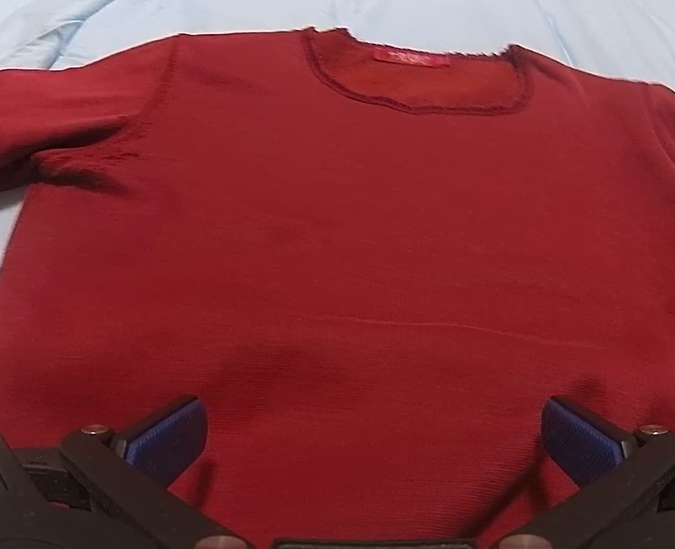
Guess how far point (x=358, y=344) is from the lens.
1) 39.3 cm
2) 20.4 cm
2
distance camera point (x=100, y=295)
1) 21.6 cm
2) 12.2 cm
1
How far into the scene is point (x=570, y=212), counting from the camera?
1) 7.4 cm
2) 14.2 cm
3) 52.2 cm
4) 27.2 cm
4
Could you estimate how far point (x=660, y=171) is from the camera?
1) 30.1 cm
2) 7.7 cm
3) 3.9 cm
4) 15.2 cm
1
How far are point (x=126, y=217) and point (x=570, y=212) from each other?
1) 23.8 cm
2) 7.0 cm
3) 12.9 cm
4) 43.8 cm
1
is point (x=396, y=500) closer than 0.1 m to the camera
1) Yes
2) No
2
